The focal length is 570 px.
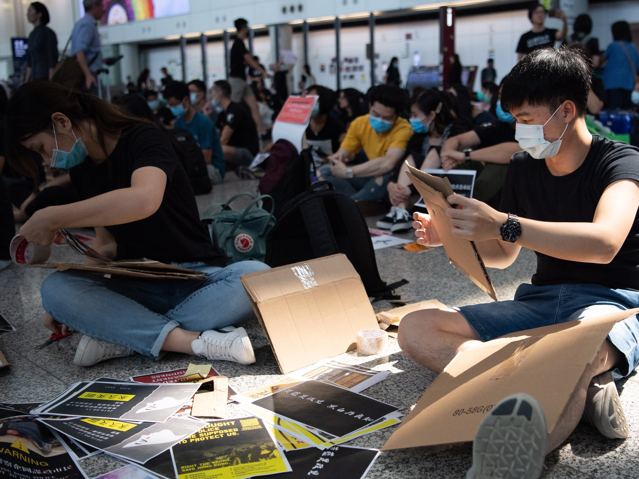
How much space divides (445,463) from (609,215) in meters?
0.67

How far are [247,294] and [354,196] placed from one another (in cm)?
257

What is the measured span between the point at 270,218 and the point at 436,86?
626cm

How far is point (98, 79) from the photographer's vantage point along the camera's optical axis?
6.16 meters

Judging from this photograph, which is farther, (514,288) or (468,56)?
(468,56)

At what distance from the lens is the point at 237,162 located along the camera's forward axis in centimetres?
702

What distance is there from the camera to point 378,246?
11.4ft

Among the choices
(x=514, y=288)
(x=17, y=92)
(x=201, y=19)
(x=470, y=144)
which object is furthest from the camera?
(x=201, y=19)

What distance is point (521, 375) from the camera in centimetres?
121

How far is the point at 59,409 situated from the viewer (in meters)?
1.55

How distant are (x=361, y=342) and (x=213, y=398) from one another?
0.54 metres

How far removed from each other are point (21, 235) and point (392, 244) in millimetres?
2181

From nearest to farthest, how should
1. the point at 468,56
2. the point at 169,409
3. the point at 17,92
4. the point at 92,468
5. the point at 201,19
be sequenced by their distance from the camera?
the point at 92,468 < the point at 169,409 < the point at 17,92 < the point at 468,56 < the point at 201,19

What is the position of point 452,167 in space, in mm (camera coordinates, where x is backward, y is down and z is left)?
(-3799, -481, -889)

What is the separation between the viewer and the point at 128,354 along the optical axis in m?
2.01

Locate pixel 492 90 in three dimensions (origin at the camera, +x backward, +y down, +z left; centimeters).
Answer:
(-745, -195, -226)

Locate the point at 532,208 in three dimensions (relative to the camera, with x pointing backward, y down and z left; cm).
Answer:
(-162, -9, -61)

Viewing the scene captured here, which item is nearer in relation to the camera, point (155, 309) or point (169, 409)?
point (169, 409)

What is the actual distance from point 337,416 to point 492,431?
591mm

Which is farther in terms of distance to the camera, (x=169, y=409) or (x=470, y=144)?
(x=470, y=144)

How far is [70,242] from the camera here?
189 cm

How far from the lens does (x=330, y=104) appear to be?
4.99 m

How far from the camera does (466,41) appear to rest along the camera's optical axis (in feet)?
45.5
